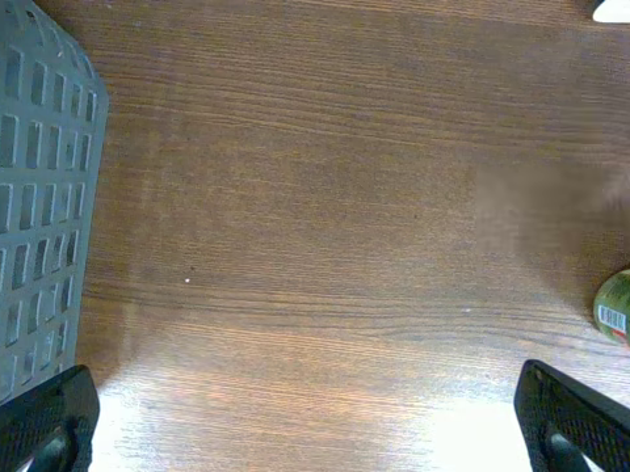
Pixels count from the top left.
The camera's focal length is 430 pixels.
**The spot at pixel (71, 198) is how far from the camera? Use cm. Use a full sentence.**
The spot at pixel (71, 198) lies at roughly 31.9 cm from the camera.

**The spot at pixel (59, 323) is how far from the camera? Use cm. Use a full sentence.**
The spot at pixel (59, 323) lies at roughly 33.8 cm from the camera.

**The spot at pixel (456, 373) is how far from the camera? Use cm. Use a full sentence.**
The spot at pixel (456, 373) lies at roughly 37.7 cm from the camera.

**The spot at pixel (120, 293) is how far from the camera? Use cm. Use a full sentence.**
The spot at pixel (120, 293) lies at roughly 37.4 cm from the camera.

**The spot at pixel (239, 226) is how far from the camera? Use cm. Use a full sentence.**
The spot at pixel (239, 226) lies at roughly 36.7 cm from the camera.

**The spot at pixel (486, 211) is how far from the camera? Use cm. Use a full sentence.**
The spot at pixel (486, 211) lies at roughly 36.4 cm from the camera.

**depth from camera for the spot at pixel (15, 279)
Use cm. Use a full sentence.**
The range from the camera to the spot at pixel (15, 279) is 26.1 cm.

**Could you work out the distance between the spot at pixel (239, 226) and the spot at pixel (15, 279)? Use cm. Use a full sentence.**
The spot at pixel (239, 226) and the spot at pixel (15, 279) sit about 16.5 cm from each other.

